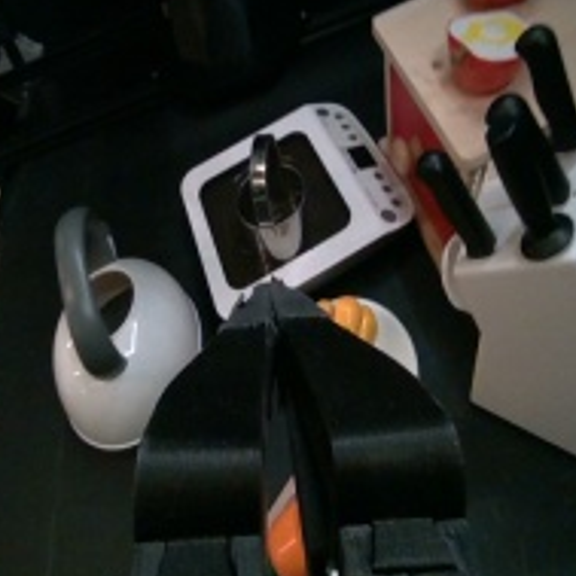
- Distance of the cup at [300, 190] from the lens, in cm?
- 39.2 cm
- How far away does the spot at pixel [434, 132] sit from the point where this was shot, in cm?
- 35.0 cm
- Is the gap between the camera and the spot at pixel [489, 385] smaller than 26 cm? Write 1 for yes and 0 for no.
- 0
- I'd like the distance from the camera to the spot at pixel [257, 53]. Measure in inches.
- 22.6 in
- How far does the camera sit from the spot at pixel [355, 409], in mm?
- 81 mm
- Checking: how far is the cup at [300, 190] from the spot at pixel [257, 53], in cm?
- 24.6 cm
